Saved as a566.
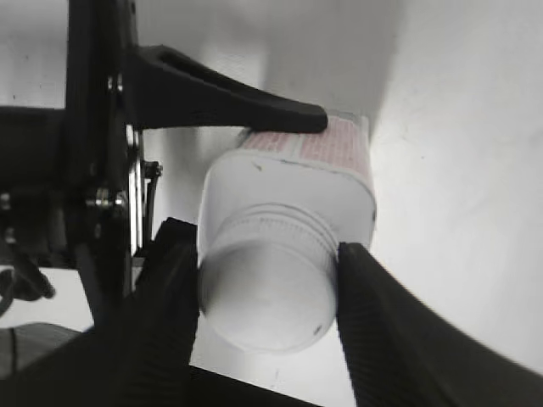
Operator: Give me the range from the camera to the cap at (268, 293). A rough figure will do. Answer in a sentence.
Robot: The distance from the camera to the cap at (268, 293) comes out to 11 centimetres.
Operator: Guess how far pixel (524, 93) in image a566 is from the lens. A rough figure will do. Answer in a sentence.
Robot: The distance from the camera to pixel (524, 93) in image a566 is 19 centimetres.
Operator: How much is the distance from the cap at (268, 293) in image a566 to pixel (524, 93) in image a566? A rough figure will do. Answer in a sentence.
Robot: The cap at (268, 293) in image a566 and pixel (524, 93) in image a566 are 15 centimetres apart.
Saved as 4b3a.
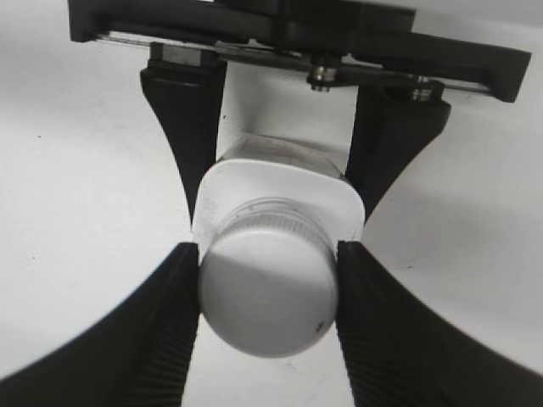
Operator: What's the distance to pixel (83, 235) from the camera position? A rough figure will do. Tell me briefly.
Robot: From the lens, pixel (83, 235) is about 24 centimetres away.
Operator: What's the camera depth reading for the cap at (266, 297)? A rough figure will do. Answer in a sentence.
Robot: The range from the camera to the cap at (266, 297) is 11 centimetres.
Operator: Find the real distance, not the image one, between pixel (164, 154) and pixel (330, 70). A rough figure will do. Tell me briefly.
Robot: The straight-line distance between pixel (164, 154) and pixel (330, 70) is 13 centimetres.
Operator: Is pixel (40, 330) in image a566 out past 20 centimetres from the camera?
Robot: yes
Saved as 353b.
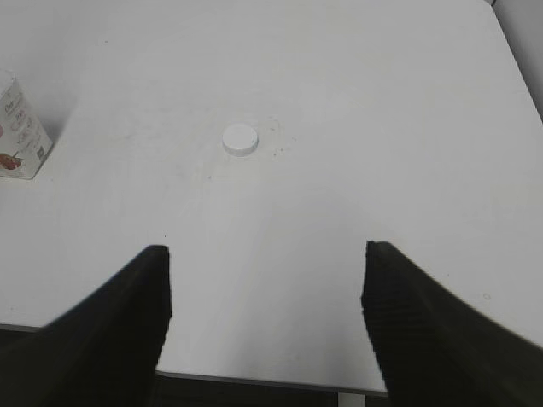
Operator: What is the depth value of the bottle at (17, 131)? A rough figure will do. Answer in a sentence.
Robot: Judging by eye, the bottle at (17, 131) is 39 centimetres from the camera.
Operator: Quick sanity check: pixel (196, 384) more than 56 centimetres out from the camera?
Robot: no
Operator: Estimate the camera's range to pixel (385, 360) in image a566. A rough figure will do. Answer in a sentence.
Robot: The scene depth at pixel (385, 360) in image a566 is 8 centimetres.
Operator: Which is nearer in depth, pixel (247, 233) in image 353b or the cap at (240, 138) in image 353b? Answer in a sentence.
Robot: Comparing how far pixel (247, 233) in image 353b and the cap at (240, 138) in image 353b are from the camera, the nearer is pixel (247, 233) in image 353b.
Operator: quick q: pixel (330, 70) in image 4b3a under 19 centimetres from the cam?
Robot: yes
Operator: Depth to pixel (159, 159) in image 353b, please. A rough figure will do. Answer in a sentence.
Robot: Relative to the camera, pixel (159, 159) in image 353b sits at a depth of 44 centimetres.
